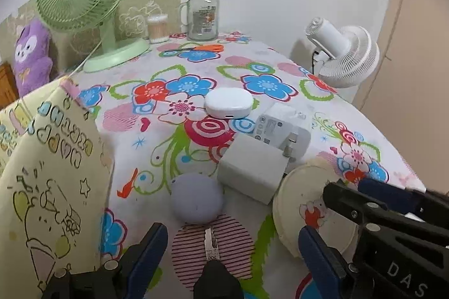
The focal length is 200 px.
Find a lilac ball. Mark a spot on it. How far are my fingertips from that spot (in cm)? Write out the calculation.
Where the fingertips would meet: pixel (231, 224), depth ≈ 13.1 cm
Lilac ball: pixel (196, 195), depth ≈ 13.9 cm
Ahead = object depth − fingertip depth = 13.9 − 13.1 = 0.8 cm
Right of the fingertips ≈ -2.5 cm
Down from the fingertips ≈ -1.9 cm
Straight-line distance = √(ahead² + right² + down²) = √(0.8² + (-2.5)² + (-1.9)²) = 3.2 cm
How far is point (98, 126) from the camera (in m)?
0.196
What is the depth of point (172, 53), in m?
0.339
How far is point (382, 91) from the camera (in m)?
0.814
